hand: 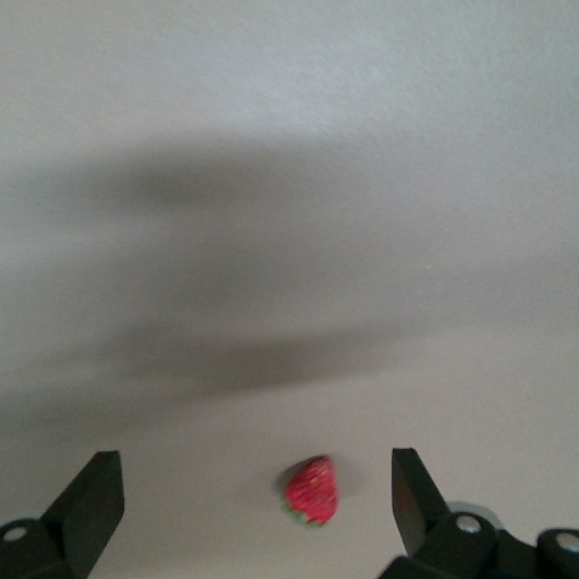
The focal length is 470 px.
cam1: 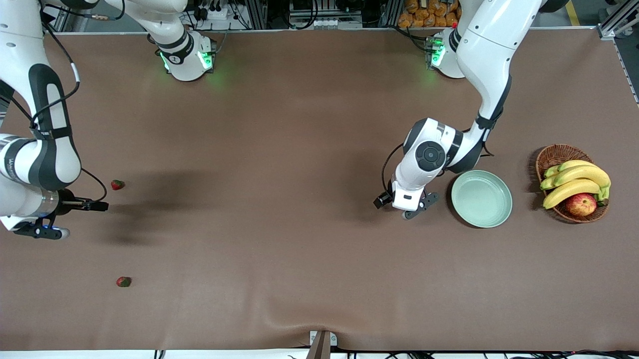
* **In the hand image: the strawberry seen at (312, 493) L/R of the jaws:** right
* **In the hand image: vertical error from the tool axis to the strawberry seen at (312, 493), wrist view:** 7.2 cm down
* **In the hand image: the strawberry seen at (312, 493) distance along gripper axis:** 10.2 cm
